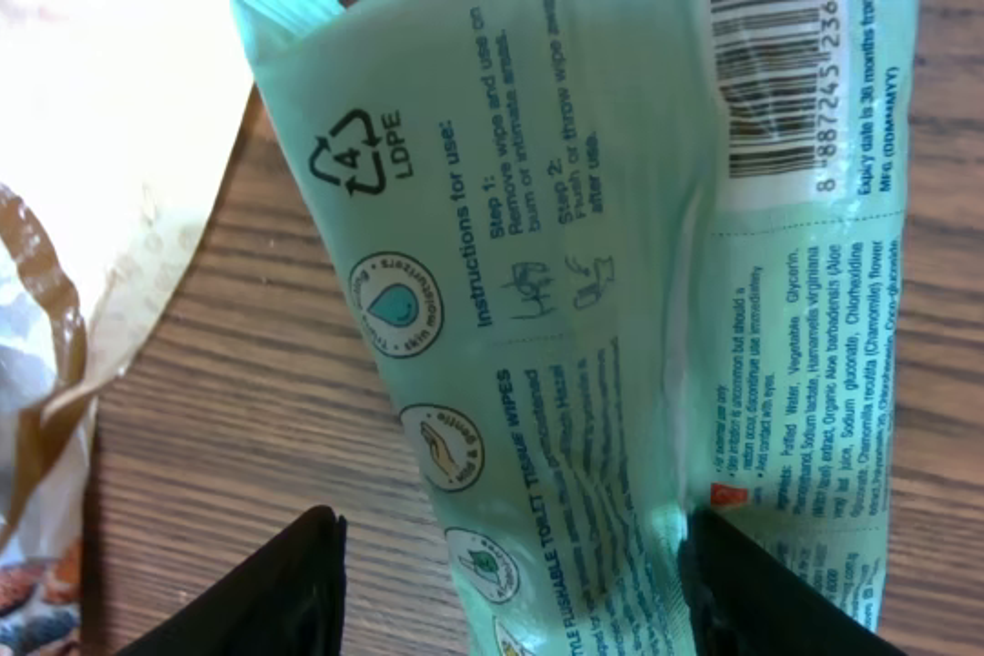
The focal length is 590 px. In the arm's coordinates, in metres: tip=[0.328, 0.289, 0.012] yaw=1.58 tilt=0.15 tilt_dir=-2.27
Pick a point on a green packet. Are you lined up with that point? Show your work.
Green packet: at (602, 179)
Going straight down, the gripper lands at: (529, 542)
Error right in the picture ≈ 0.009 m
Error up in the picture ≈ 0.057 m
Picture right, in the arm's axes = (cos(yaw), sin(yaw)) = (cos(1.58), sin(1.58)) = (-0.009, 1.000)
Picture up, in the arm's axes = (-sin(yaw), cos(yaw)) = (-1.000, -0.009)
Move = error right × picture right + error up × picture up = 0.009 × (-0.009, 1.000) + 0.057 × (-1.000, -0.009) = (-0.057, 0.008) m
New position = tip + move = (0.328, 0.289) + (-0.057, 0.008) = (0.271, 0.297) m
Length of the move = √((-0.057)² + 0.008²) = 0.058 m
Lined up (within 0.02 m)? 0.058 ≥ 0.02, so no
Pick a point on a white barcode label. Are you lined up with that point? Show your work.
White barcode label: at (780, 37)
Going straight down, the gripper lands at: (529, 542)
Error right in the picture ≈ 0.029 m
Error up in the picture ≈ 0.074 m
Picture right, in the arm's axes = (cos(yaw), sin(yaw)) = (cos(1.58), sin(1.58)) = (-0.009, 1.000)
Picture up, in the arm's axes = (-sin(yaw), cos(yaw)) = (-1.000, -0.009)
Move = error right × picture right + error up × picture up = 0.029 × (-0.009, 1.000) + 0.074 × (-1.000, -0.009) = (-0.074, 0.028) m
New position = tip + move = (0.328, 0.289) + (-0.074, 0.028) = (0.254, 0.317) m
Length of the move = √((-0.074)² + 0.028²) = 0.079 m
Lined up (within 0.02 m)? 0.079 ≥ 0.02, so no
